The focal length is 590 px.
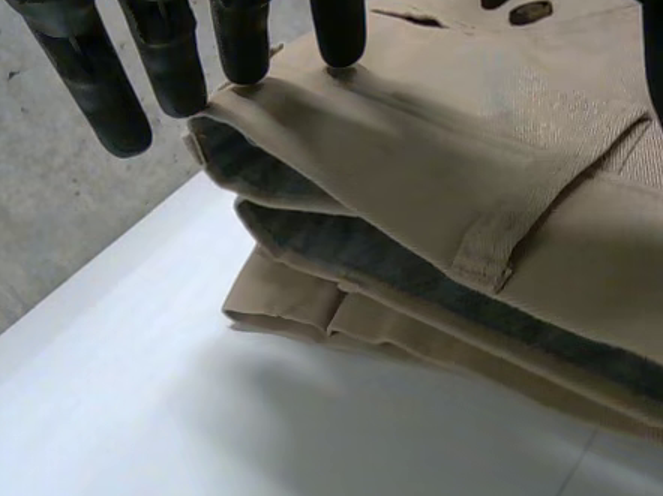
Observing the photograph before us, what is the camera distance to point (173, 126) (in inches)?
24.77

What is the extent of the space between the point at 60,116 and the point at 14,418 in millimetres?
345

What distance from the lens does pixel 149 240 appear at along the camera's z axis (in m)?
0.49

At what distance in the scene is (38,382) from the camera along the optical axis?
33.8 cm

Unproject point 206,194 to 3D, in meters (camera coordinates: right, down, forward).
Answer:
(-0.107, -0.046, 0.514)

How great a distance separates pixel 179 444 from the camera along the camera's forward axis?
0.20 meters

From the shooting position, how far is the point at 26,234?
55.1 cm

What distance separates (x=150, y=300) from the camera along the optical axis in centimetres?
34.7

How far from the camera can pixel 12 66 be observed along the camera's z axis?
0.55 metres

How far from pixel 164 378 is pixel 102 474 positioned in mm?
48

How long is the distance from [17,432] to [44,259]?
0.30 m

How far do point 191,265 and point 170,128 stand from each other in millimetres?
314

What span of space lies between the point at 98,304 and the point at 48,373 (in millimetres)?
75

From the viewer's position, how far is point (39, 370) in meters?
0.36

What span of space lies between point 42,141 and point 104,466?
42.8 centimetres

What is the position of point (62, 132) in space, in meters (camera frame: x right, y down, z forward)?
(-0.251, -0.107, 0.568)

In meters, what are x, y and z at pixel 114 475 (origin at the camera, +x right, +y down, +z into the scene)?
(-0.077, 0.081, 0.206)

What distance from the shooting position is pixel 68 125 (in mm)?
572
